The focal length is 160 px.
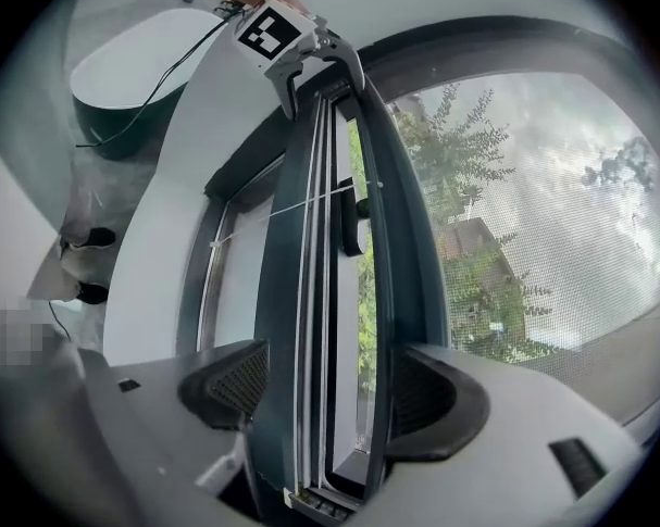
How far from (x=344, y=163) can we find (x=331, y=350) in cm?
26.8

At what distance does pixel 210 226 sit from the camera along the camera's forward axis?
0.61 m

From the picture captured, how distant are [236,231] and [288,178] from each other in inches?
21.57

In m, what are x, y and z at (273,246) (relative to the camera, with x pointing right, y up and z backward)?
(-0.070, 0.022, -0.197)

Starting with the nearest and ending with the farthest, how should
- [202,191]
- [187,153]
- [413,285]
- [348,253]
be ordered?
[413,285] < [348,253] < [187,153] < [202,191]

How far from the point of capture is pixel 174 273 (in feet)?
1.63

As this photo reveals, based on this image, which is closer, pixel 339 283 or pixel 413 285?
pixel 413 285

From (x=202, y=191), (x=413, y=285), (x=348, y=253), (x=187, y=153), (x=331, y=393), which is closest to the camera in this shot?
(x=413, y=285)

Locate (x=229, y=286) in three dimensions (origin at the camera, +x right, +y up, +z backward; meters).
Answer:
(-0.376, -0.087, -0.562)

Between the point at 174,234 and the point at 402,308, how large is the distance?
0.81m

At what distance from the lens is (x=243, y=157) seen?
0.47 metres

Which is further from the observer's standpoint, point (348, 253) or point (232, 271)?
point (232, 271)

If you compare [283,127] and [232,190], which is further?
[232,190]

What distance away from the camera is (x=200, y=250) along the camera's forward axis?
57.1cm

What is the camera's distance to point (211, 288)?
0.57m

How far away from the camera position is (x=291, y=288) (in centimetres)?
15.1

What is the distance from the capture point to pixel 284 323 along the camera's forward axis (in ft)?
0.47

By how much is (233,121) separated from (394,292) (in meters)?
0.58

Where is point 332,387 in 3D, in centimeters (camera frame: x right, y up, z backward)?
(0.2, -11.8, -13.6)

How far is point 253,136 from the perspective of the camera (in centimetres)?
39.7

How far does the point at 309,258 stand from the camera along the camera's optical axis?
158 mm

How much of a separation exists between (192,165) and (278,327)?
71.2 centimetres

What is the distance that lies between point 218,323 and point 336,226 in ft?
2.08
